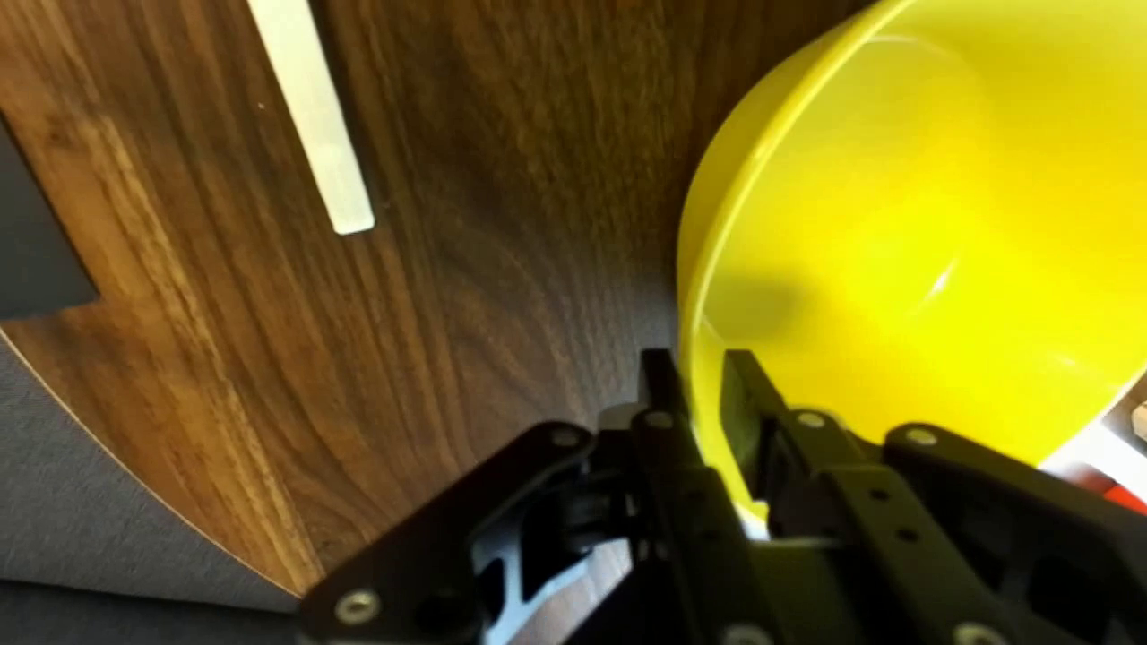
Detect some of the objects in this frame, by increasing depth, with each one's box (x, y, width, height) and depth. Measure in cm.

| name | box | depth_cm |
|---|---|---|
| white flat stick | [247, 0, 128, 235] | 14.5 |
| white flat stick | [1040, 422, 107, 79] | 40.0 |
| gray sofa | [0, 342, 295, 303] | 97.5 |

